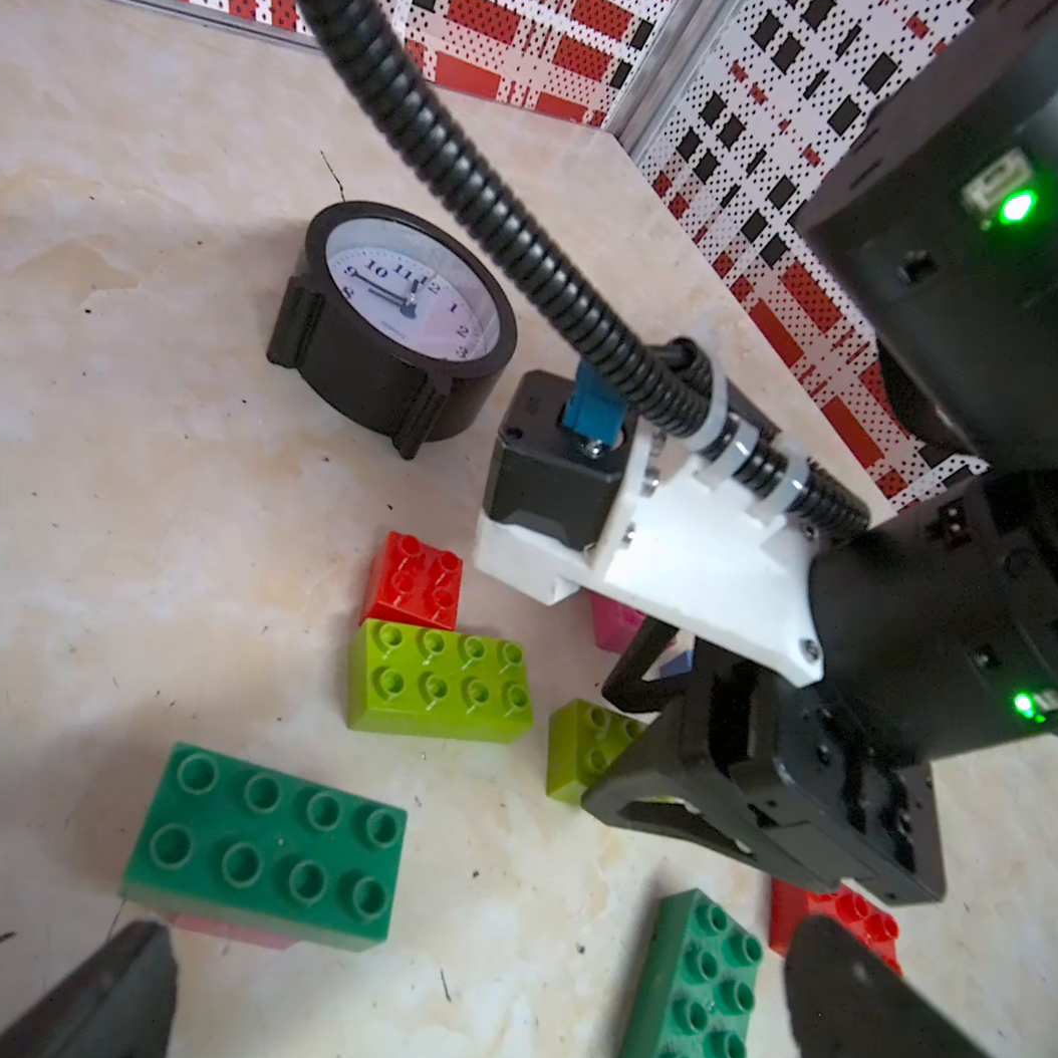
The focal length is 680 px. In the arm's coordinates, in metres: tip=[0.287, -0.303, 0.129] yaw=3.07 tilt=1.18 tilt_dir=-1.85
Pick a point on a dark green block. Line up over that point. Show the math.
Dark green block: at (267, 847)
Where the gripper would land: (271, 1037)
Error right in the image ~ -0.016 m
Error up in the image ~ 0.033 m
Image right, in the arm's axes = (cos(yaw), sin(yaw)) = (cos(3.07), sin(3.07)) = (-0.997, 0.072)
Image up, in the arm's axes = (-sin(yaw), cos(yaw)) = (-0.072, -0.997)
Move = error right * image right + error up * image up = -0.016 * (-0.997, 0.072) + 0.033 * (-0.072, -0.997) = (0.014, -0.034) m
Goal = tip + move = (0.287, -0.303) + (0.014, -0.034) = (0.301, -0.337) m
Distance to move = sqrt(0.014**2 + (-0.034)**2) = 0.037 m
Already lined up (within 0.02 m)? 0.037 >= 0.02, so no
